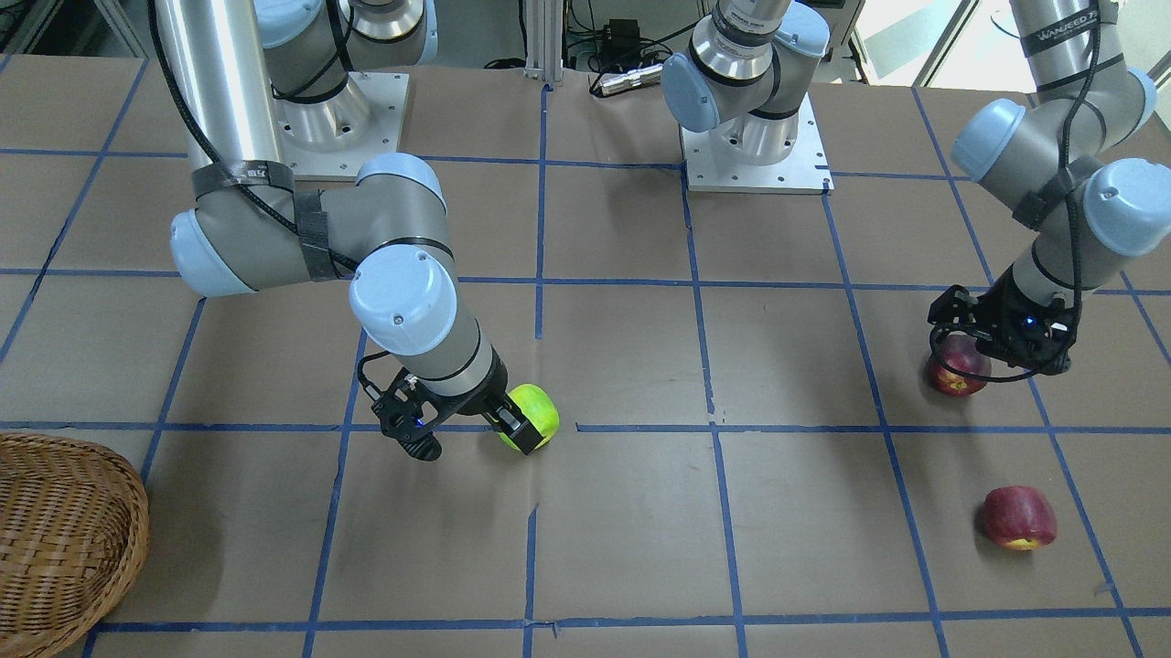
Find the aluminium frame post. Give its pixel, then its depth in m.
(542, 26), 1.099 m
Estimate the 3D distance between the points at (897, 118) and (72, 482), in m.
1.397
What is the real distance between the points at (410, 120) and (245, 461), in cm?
64.0
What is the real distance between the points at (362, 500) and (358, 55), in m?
0.643
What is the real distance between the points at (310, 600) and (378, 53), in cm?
75.7
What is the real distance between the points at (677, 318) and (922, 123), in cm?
66.1
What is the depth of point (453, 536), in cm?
77.7
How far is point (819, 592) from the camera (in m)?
0.767
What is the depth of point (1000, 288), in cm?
68.5
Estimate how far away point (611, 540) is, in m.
0.787
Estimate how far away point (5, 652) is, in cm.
64.5
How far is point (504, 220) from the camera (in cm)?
102.9
